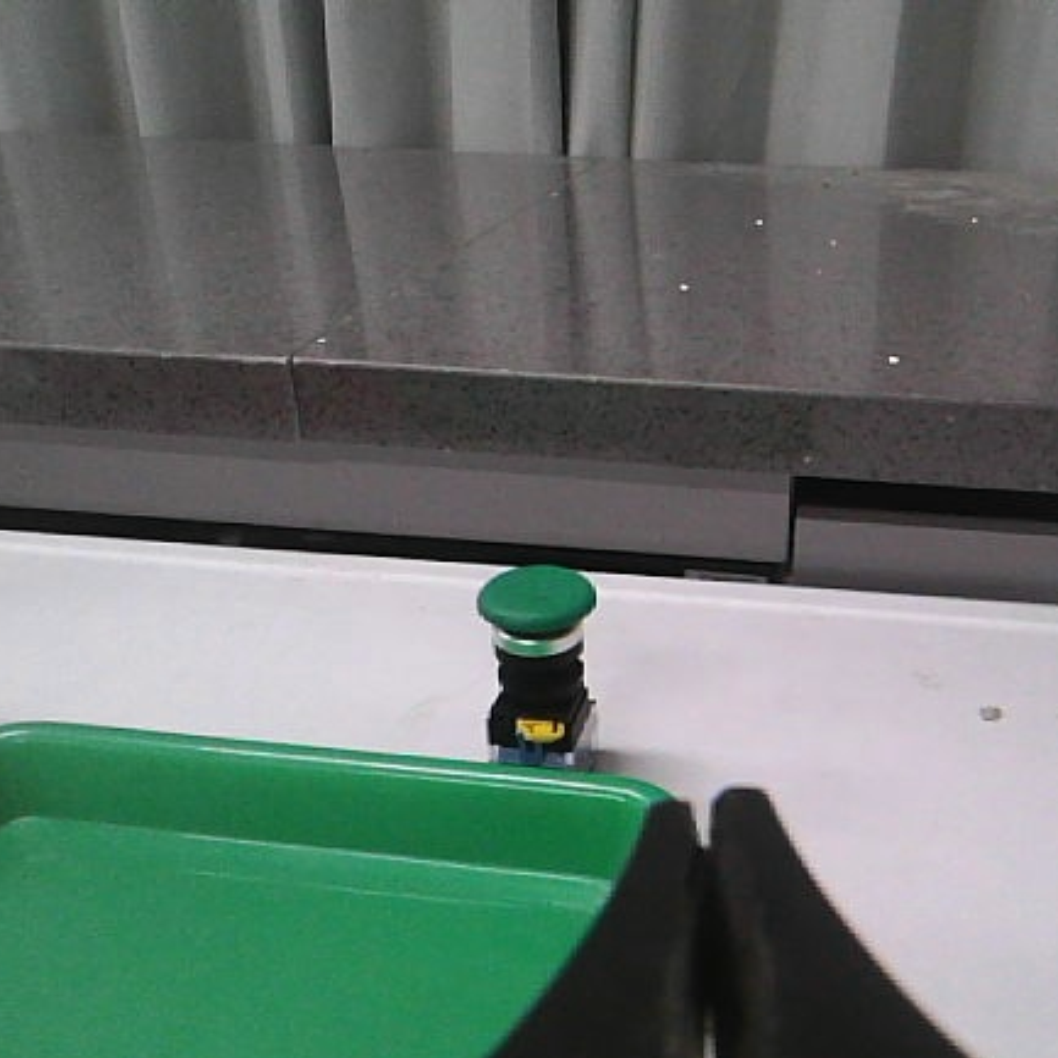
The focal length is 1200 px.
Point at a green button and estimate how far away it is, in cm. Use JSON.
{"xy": [533, 599], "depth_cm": 38.7}
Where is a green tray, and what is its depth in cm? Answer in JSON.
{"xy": [211, 954], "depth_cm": 35.0}
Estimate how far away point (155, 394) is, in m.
0.549
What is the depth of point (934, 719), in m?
0.465
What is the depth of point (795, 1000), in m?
0.077
